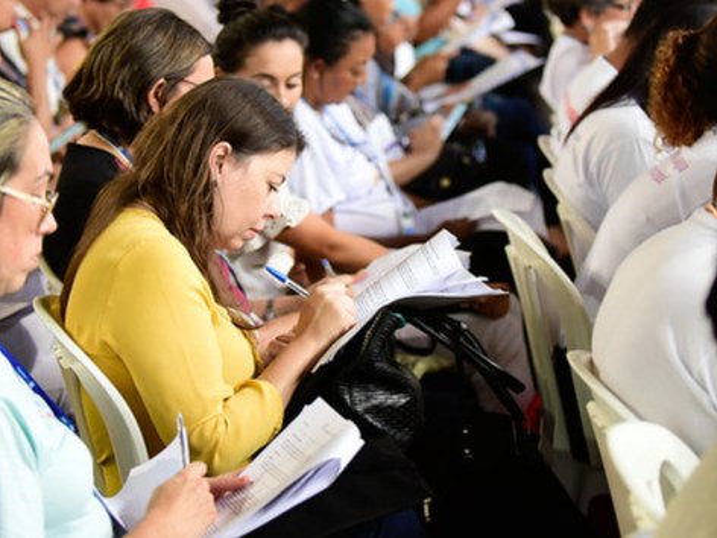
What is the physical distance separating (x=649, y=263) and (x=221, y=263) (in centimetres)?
79

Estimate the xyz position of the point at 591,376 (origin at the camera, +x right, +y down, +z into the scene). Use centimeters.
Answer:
(37, 17, 206)

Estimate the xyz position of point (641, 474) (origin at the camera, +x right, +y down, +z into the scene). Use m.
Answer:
(0.35, 0.26, 1.64)

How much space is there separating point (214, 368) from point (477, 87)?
3.23 m

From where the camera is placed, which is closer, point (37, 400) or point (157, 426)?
point (37, 400)

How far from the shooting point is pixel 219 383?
211 cm

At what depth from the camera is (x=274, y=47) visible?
10.8 ft

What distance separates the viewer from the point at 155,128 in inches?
89.8

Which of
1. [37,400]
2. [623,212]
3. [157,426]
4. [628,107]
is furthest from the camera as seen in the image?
[628,107]

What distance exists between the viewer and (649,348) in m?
1.96

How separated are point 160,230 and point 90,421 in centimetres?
34

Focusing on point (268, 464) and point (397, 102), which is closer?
point (268, 464)

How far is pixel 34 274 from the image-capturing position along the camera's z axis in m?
3.18

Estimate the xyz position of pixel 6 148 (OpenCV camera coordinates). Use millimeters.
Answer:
(-451, -155, 1712)

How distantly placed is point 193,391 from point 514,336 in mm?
1364

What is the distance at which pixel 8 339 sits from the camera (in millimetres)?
2864

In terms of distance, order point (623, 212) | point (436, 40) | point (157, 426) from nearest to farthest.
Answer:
point (157, 426)
point (623, 212)
point (436, 40)

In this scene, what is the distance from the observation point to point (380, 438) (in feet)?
7.14

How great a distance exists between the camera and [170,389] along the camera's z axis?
2061mm

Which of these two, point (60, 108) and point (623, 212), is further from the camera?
point (60, 108)

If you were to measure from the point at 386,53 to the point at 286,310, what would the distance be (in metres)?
2.43

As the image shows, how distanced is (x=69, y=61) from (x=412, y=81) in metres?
1.66

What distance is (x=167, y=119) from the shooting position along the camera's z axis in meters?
2.27
